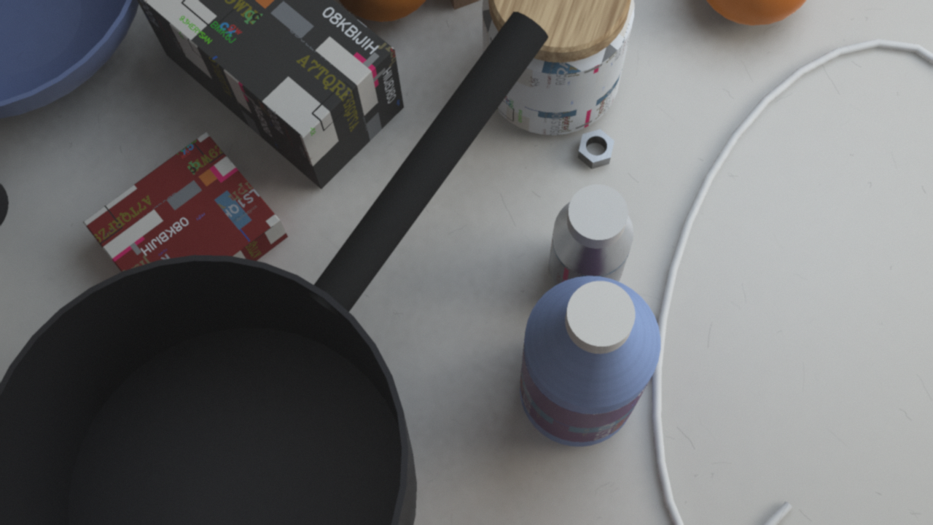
Input: Tell me how far into the scene the surface at (256, 131) sits, measured from the camera.
Output: 717 mm
Input: Tell me how far into the scene the nut at (600, 140) sits, measured from the camera.
Output: 708 mm
Input: depth from camera for the bottle at (587, 359)
Output: 536 mm
